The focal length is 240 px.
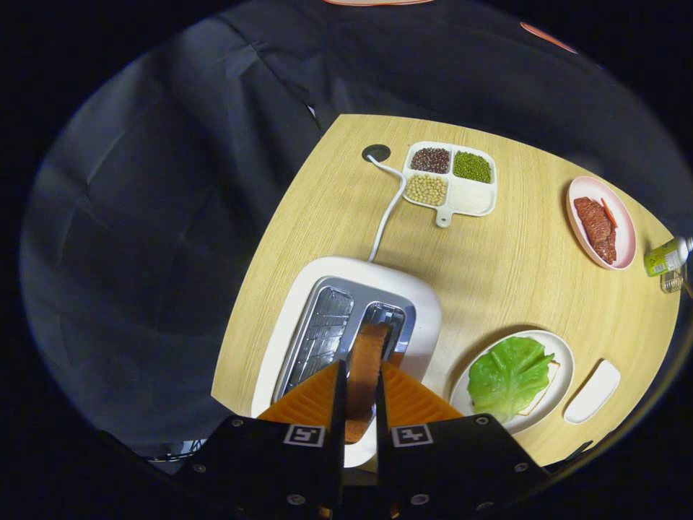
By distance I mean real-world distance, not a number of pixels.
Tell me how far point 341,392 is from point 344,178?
0.409 metres

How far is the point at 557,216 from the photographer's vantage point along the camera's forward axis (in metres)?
0.281

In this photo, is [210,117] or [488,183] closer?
[488,183]

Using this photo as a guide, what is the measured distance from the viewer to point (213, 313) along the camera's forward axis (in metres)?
0.676

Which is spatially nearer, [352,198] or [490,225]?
[490,225]

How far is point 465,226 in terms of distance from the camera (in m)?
0.331

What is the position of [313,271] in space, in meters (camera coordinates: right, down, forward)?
(-0.027, 0.010, 0.192)

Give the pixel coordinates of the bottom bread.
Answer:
(551,375)

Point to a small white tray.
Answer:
[592,391]

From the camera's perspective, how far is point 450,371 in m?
0.271

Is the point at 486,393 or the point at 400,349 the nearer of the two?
the point at 400,349

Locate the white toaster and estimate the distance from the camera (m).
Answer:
(356, 317), 0.170 m

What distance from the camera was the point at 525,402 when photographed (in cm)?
19.3

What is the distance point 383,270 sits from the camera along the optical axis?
175mm

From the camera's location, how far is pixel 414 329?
0.153m

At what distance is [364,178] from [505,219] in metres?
0.260

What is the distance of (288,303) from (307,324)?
0.090ft

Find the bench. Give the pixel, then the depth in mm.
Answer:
(507, 268), 292 mm

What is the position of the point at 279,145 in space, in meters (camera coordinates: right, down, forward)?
(-0.233, -0.444, 0.692)

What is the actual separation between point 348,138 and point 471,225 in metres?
0.343

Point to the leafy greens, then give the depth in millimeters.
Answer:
[510, 374], 218 millimeters

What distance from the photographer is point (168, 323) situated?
53.5 cm
